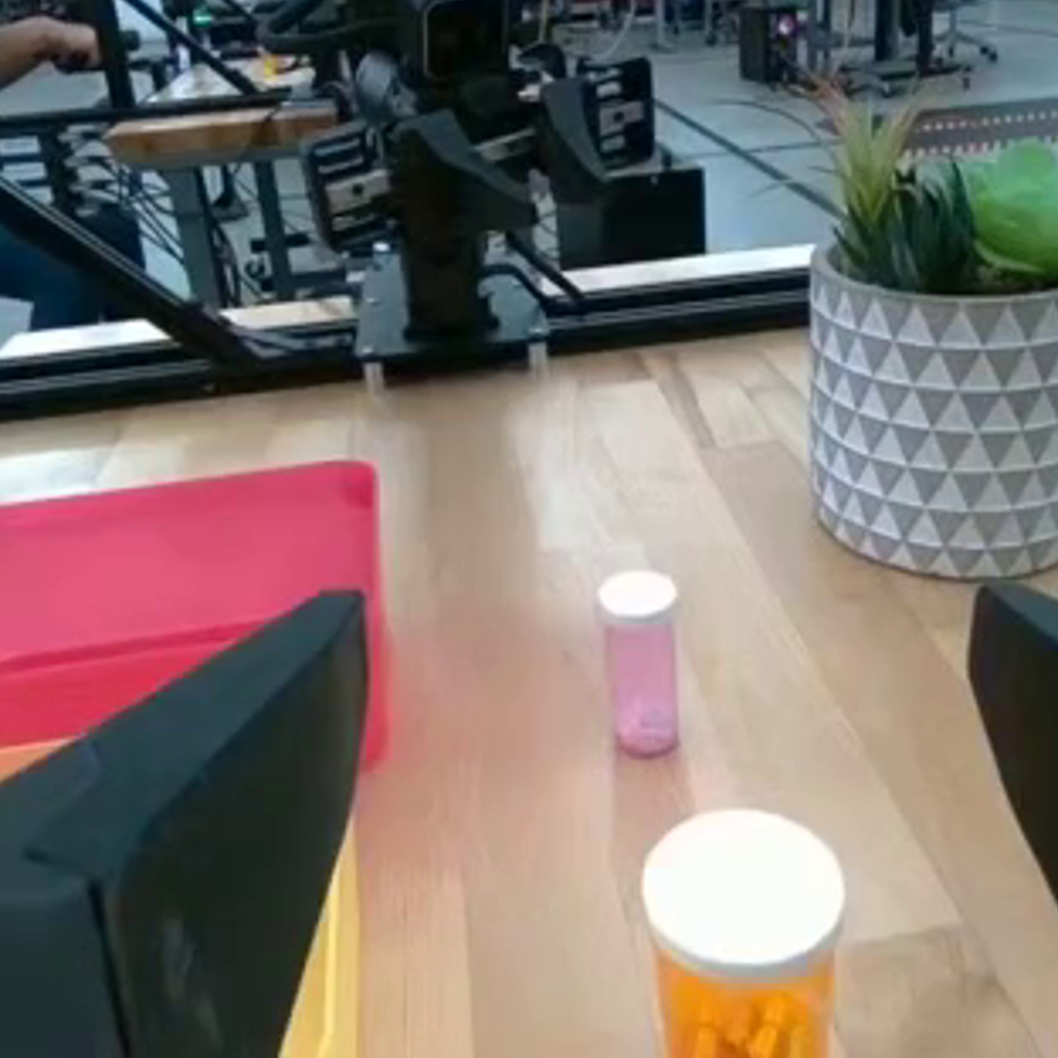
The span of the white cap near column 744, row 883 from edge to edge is 44 millimetres.
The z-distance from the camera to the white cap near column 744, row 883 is 247 millimetres.
